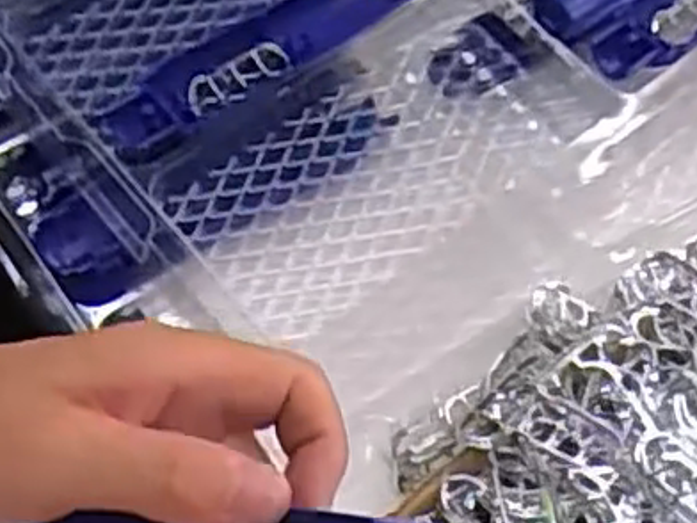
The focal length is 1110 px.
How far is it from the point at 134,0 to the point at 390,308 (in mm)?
191

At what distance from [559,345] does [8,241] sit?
241 millimetres

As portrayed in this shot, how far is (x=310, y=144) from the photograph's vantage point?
0.52 meters

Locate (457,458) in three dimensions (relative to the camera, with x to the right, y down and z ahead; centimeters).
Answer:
(4.3, 7.7, 42.7)

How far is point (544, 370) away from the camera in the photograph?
44.5cm

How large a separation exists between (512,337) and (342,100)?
0.14 m

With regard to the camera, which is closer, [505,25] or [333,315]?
[333,315]

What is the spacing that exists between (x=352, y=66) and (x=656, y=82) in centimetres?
14.2

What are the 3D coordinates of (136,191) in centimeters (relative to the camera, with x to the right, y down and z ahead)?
(-8.8, -2.8, 47.1)

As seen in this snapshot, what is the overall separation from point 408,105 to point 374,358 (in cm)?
12.7

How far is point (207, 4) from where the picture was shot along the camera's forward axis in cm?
54.3

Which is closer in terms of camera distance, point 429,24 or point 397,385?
point 397,385

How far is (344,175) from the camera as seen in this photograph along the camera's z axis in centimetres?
51.6

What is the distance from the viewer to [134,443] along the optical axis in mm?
292

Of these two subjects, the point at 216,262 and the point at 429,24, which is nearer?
the point at 216,262

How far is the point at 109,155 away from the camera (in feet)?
1.60

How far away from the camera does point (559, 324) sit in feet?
1.51

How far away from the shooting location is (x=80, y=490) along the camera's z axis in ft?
0.94

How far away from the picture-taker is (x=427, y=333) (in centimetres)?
48.3

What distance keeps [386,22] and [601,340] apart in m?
0.19

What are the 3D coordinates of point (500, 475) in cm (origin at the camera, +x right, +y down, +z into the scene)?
(5.9, 8.3, 42.1)
